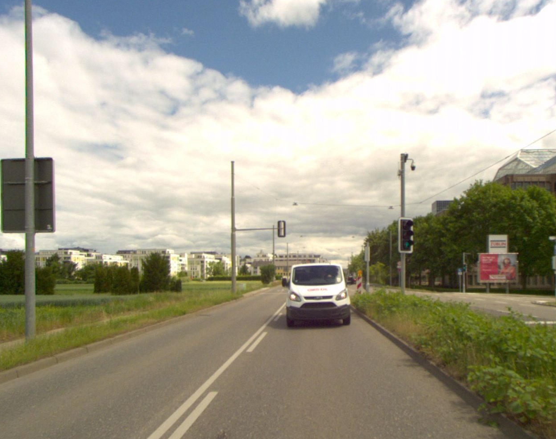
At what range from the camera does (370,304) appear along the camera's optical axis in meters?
14.5

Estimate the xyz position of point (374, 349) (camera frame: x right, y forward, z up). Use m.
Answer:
(2.12, 8.33, -2.83)

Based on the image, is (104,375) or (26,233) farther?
(26,233)

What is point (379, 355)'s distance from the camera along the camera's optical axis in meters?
7.73

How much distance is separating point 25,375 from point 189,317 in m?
8.80

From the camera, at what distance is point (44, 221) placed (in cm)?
923

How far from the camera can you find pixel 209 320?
15371 mm

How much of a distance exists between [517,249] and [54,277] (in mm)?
54914

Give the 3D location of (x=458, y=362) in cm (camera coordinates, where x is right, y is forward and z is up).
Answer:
(264, 544, -206)

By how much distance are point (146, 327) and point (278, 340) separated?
4462mm

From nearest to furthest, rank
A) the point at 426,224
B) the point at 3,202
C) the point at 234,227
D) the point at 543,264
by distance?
the point at 3,202 → the point at 234,227 → the point at 543,264 → the point at 426,224

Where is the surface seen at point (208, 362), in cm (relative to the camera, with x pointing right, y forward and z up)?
(-135, 783, -284)

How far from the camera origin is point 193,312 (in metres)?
16.8

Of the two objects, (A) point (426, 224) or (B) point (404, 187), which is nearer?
(B) point (404, 187)

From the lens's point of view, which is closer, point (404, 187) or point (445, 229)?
point (404, 187)

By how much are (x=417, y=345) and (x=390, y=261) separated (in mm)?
69160

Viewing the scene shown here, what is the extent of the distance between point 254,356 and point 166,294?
3073cm

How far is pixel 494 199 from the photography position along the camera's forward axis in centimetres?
4778

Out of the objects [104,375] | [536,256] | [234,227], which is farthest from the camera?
[536,256]

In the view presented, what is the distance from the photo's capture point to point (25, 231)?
355 inches

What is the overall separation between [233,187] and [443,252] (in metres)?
35.9

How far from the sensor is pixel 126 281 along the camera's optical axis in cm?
4613

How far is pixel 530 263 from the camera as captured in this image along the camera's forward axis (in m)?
44.2
